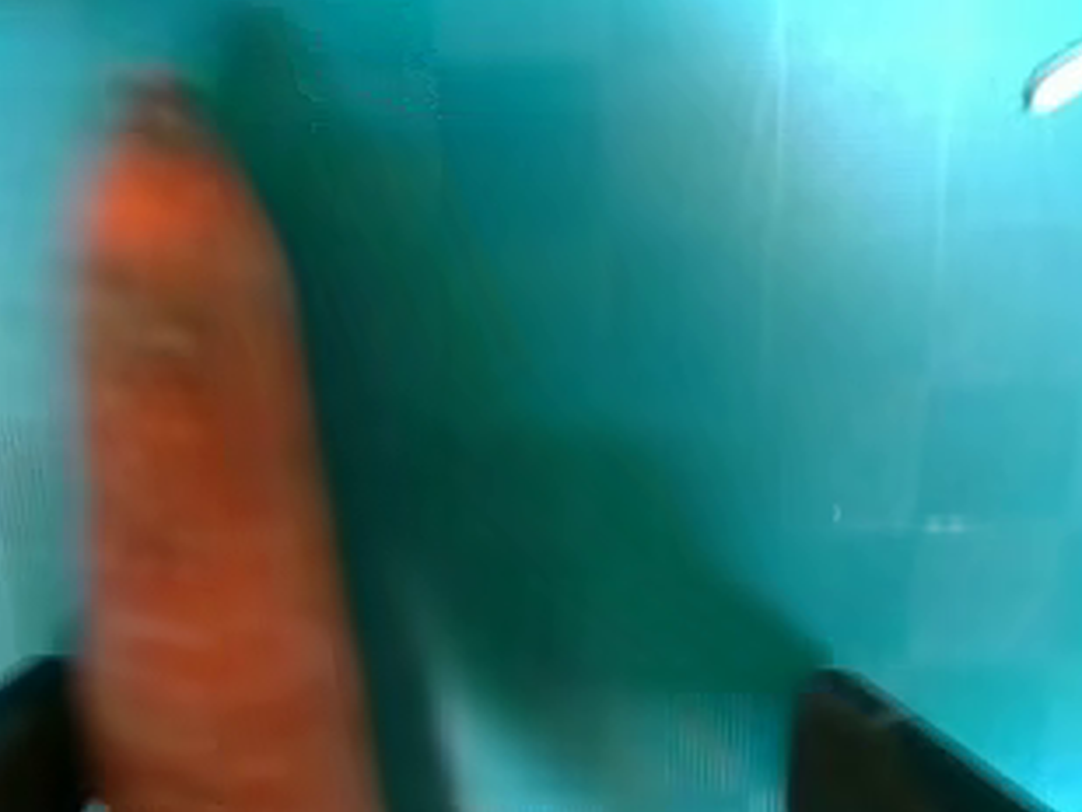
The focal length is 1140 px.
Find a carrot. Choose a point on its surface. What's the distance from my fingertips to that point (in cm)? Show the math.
Where the fingertips would meet: pixel (432, 720), depth ≈ 9.5 cm
Carrot: pixel (225, 729), depth ≈ 8.2 cm
Ahead = object depth - fingertip depth = 8.2 - 9.5 = -1.3 cm
Right of the fingertips ≈ -1.5 cm
Down from the fingertips ≈ -0.4 cm
Total distance = √(ahead² + right² + down²) = √((-1.3)² + (-1.5)² + (-0.4)²) = 2.0 cm
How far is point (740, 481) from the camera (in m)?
0.09
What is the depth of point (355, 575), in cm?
9.1
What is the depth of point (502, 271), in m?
0.09
